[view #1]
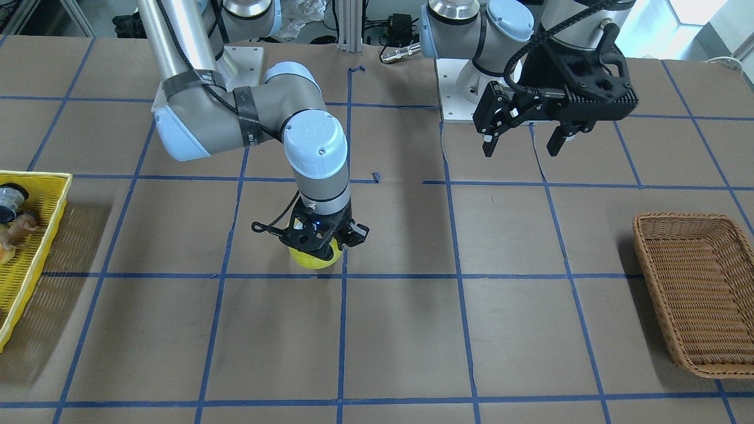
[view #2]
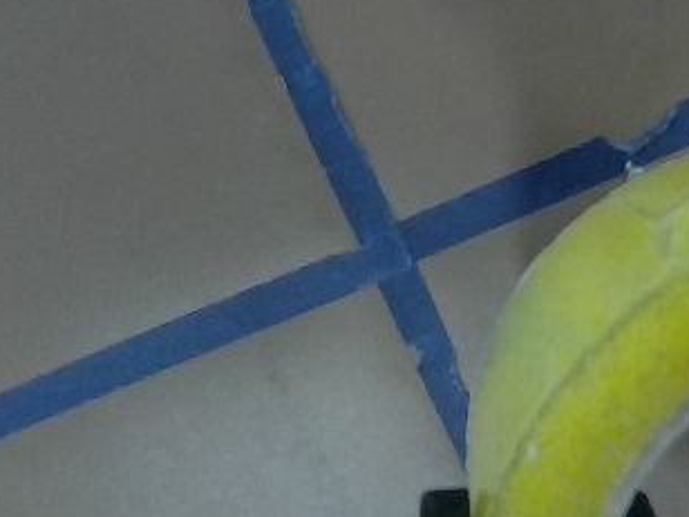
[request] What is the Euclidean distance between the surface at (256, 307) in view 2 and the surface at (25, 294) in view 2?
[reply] ~5.3 centimeters.
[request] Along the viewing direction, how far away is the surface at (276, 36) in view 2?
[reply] ~22.4 centimeters.
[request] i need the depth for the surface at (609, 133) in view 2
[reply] ~21.9 centimeters.
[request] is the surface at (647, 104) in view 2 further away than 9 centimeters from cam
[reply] Yes.
